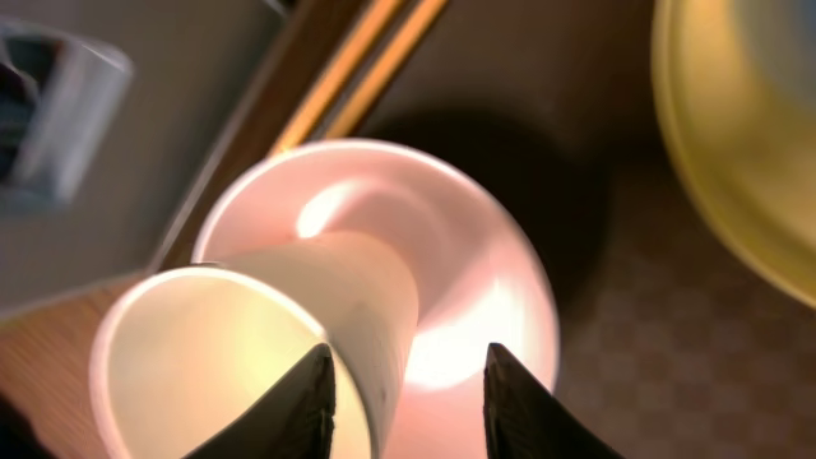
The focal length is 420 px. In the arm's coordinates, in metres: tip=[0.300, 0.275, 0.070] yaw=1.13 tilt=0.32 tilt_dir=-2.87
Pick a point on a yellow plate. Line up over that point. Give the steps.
Yellow plate: at (737, 123)
Spot straight below the gripper: (441, 289)
Offset right in the image ≈ 0.094 m
Offset up in the image ≈ 0.061 m
Image right, in the arm's axes = (cos(yaw), sin(yaw)) = (cos(1.13), sin(1.13)) = (0.427, 0.904)
Image up, in the arm's axes = (-sin(yaw), cos(yaw)) = (-0.904, 0.427)
Move = offset right × image right + offset up × image up = 0.094 × (0.427, 0.904) + 0.061 × (-0.904, 0.427) = (-0.015, 0.111) m
Goal = tip + move = (0.300, 0.275) + (-0.015, 0.111) = (0.285, 0.386) m
Length of the move = √((-0.015)² + 0.111²) = 0.112 m
Lined up before moving (within 0.02 m)? 0.112 ≥ 0.02, so no
